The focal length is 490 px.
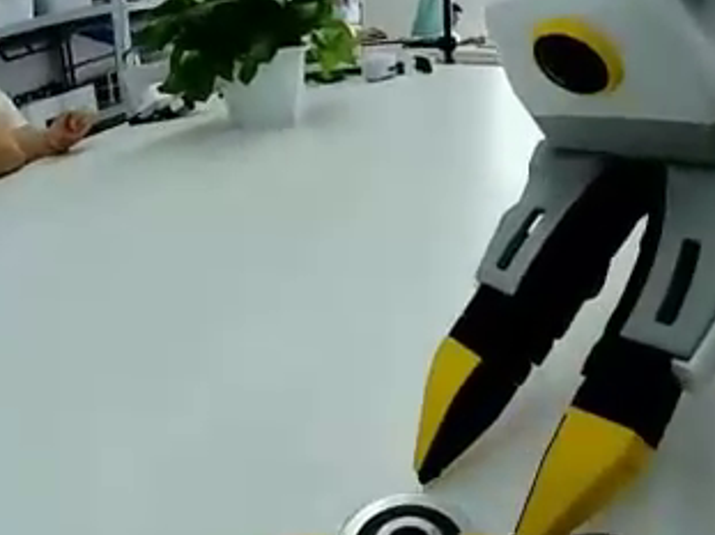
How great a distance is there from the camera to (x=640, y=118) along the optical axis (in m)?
0.117

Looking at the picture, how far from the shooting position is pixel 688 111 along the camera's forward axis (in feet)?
0.337

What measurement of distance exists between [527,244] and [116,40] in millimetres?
2602

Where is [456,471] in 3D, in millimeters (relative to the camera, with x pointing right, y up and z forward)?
(35, -74, 162)

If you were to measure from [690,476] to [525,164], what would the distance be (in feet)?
1.341

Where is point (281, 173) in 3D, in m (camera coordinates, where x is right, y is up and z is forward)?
(-0.083, 0.103, 0.518)

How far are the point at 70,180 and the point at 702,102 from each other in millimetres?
798

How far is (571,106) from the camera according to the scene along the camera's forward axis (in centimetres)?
13.3

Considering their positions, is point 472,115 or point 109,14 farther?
point 109,14

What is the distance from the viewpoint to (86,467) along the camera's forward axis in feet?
0.572

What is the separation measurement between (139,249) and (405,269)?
0.739 ft

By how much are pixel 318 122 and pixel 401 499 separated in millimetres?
705

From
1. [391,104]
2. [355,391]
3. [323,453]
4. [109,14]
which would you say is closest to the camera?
[323,453]

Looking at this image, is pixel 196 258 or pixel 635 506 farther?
pixel 196 258

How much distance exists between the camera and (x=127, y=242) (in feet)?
1.286

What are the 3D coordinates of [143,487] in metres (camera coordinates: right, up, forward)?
(-0.087, -0.084, 0.165)

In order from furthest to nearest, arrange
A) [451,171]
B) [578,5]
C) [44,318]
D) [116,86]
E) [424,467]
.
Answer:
[116,86], [451,171], [44,318], [424,467], [578,5]

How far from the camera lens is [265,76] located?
0.737 meters

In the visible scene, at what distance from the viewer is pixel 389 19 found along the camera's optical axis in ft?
17.289

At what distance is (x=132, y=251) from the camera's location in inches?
14.59

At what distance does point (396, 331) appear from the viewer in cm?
24.4

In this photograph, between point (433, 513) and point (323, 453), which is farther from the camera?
point (323, 453)

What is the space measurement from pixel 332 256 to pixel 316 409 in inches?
5.69
